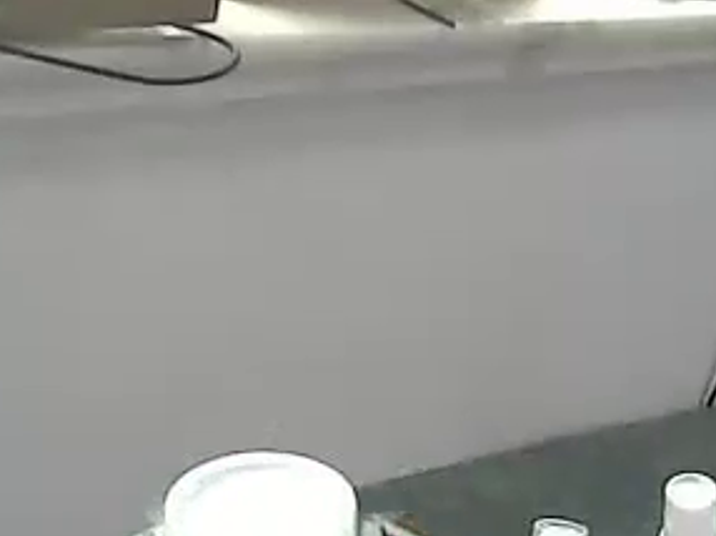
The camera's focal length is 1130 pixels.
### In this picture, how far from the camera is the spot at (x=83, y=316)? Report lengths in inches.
20.5in

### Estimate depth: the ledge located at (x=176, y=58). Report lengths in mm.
450mm

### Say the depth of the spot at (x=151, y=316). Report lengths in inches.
21.3in

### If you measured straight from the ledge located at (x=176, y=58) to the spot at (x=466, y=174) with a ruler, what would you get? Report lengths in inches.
8.3in

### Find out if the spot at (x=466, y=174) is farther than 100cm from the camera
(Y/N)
N

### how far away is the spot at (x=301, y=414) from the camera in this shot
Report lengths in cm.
61.9cm

